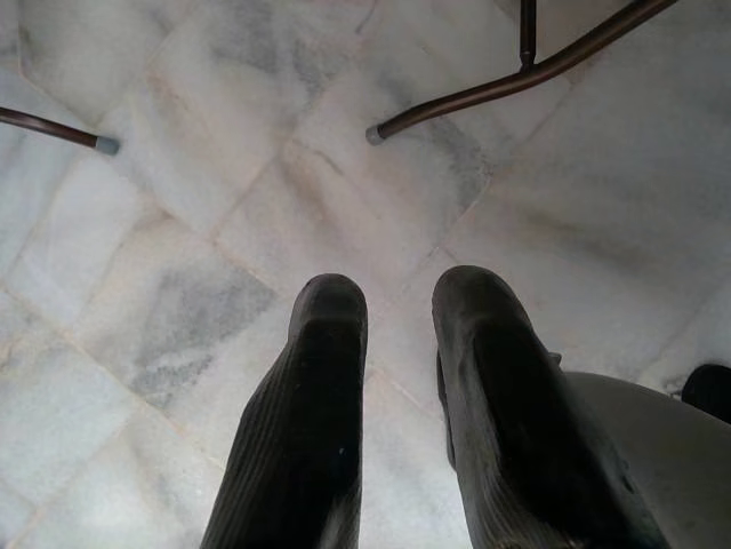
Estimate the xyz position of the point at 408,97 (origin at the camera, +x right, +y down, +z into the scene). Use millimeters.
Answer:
(63, -258, 681)

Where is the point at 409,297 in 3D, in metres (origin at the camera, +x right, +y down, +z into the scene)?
(0.062, 0.032, 0.656)

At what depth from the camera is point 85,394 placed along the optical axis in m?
0.703

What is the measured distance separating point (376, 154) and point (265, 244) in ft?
0.683

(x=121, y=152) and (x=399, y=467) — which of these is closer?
(x=399, y=467)

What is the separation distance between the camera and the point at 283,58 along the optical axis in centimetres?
71.3

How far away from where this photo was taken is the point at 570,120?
65.8 cm

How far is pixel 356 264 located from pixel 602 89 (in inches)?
16.78

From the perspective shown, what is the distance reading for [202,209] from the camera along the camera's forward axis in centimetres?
70.9

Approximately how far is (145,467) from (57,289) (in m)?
0.305

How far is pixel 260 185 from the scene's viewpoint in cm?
70.1

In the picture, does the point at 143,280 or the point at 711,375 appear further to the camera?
the point at 143,280

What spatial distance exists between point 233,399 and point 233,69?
0.501 meters

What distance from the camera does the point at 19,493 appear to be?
70.4cm

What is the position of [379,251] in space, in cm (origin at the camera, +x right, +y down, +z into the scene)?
(2.0, -3.4, 66.8)

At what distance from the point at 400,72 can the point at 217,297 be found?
425 millimetres

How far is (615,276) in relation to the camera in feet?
2.072

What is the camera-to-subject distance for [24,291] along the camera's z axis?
73.6 cm

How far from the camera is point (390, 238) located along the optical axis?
2.195 ft

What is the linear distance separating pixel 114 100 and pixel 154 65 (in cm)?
8.6
